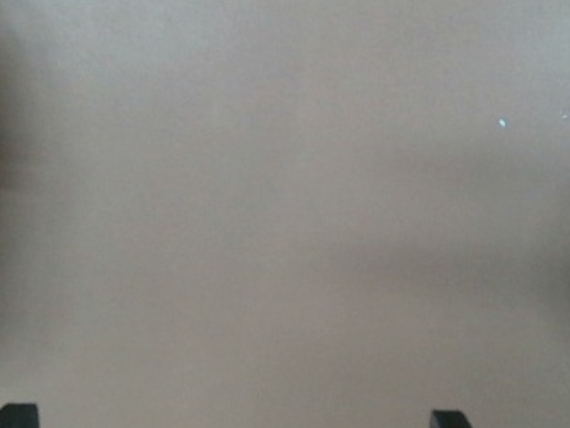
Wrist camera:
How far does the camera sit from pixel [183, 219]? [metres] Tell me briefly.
Along the camera's viewing axis, pixel [183, 219] is 0.624 metres out.

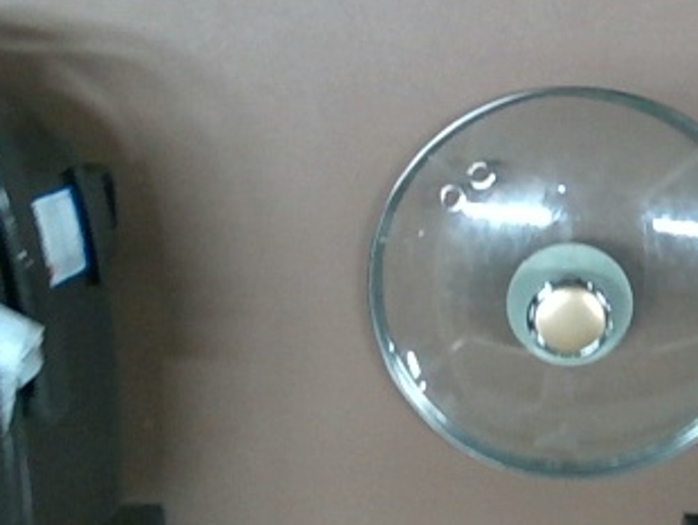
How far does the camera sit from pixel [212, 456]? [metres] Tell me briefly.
Along the camera's viewing axis, pixel [212, 456] is 0.589 metres out.

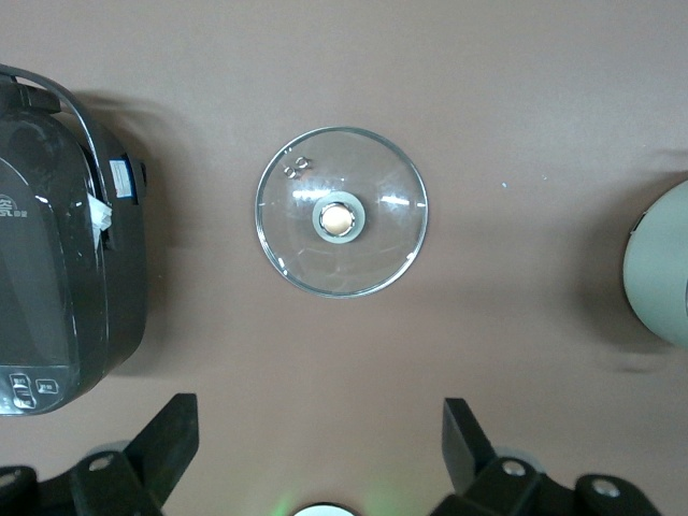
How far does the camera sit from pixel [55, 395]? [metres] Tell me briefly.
Along the camera's viewing axis, pixel [55, 395] is 0.461 metres out.

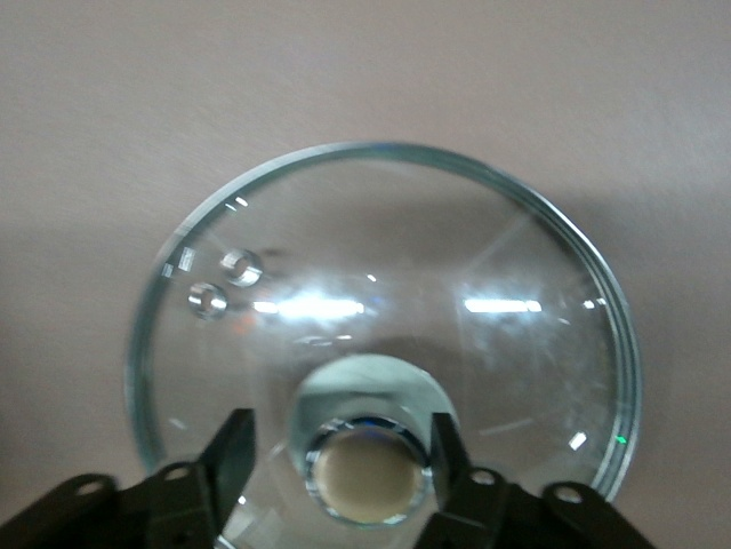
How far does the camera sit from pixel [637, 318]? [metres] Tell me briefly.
Along the camera's viewing axis, pixel [637, 318] is 0.207 metres out.

